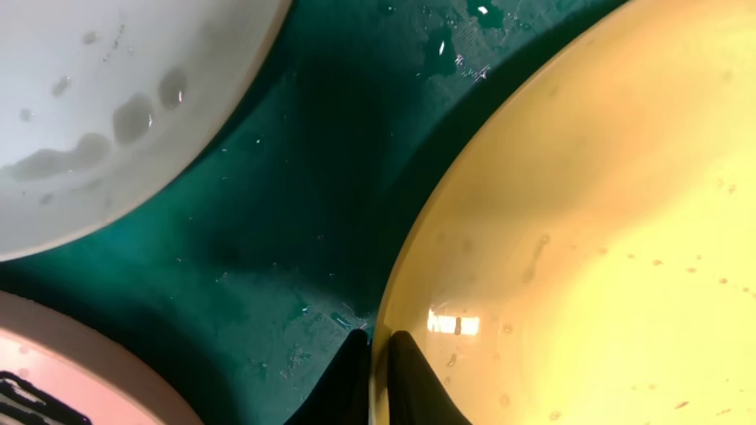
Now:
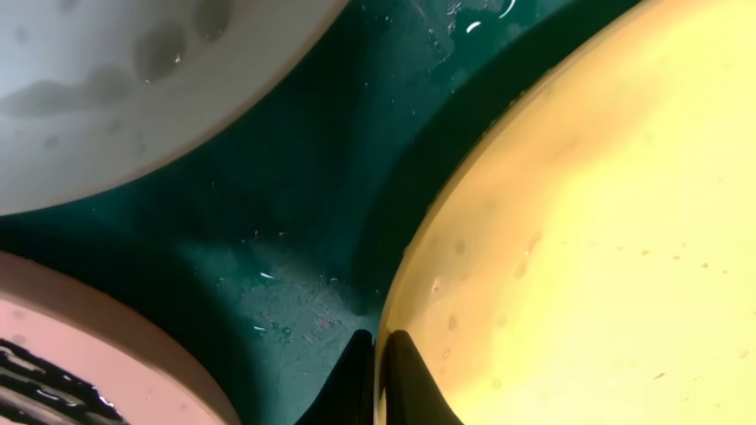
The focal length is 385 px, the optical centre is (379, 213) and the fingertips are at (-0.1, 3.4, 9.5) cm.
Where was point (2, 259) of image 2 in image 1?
[4, 298]
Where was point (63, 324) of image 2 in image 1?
[59, 361]
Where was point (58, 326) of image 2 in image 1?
[55, 362]
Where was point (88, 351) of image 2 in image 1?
[81, 384]
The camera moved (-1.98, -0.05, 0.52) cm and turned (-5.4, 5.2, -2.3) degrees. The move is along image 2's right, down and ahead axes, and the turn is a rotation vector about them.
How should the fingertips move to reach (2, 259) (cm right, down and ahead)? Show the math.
Same point in image 1: (4, 298)
Lens distortion: small
Corrected for the turn = (4, 298) rotated by (5.4, -5.2, 2.3) degrees = (-67, 250)
Parallax in x = -67 - 2 = -69 px
Pixels from centre = -67 - 379 = -446 px
Depth = (focal length * move right - pixels from centre * move ahead) / parallax = (385 * (-1.98) - (-446) * 0.52) / (-69) = (-762.3 - (-231.92)) / (-69) = -530.38 / (-69) = 7.7 cm
Right of the camera = (x - centre x) * depth / focal length = (2 - 379) * 7.7 / 385 = -7.5 cm
Down from the camera = (y - centre y) * depth / focal length = (259 - 213) * 7.7 / 385 = 0.9 cm
Offset = (right, down, depth) - fingertips = (-7.5, 0.9, 7.7) - (-0.1, 3.4, 9.5) = (-7.4, -2.5, -1.8) cm
Would the fingertips close on that exact spot? no
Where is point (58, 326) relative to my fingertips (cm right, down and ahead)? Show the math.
Same point in image 1: (55, 362)
Lens distortion: small
Corrected for the turn = (55, 362) rotated by (5.4, -5.2, 2.3) degrees = (-3, 318)
Parallax in x = -3 - 58 = -61 px
Pixels from centre = -3 - 379 = -382 px
Depth = (focal length * move right - pixels from centre * move ahead) / parallax = (385 * (-1.98) - (-382) * 0.52) / (-61) = (-762.3 - (-198.64)) / (-61) = -563.66 / (-61) = 9.2 cm
Right of the camera = (x - centre x) * depth / focal length = (58 - 379) * 9.2 / 385 = -7.7 cm
Down from the camera = (y - centre y) * depth / focal length = (326 - 213) * 9.2 / 385 = 2.7 cm
Offset = (right, down, depth) - fingertips = (-7.7, 2.7, 9.2) - (-0.1, 3.4, 9.5) = (-7.6, -0.7, -0.3) cm
Would the fingertips close on that exact spot? no
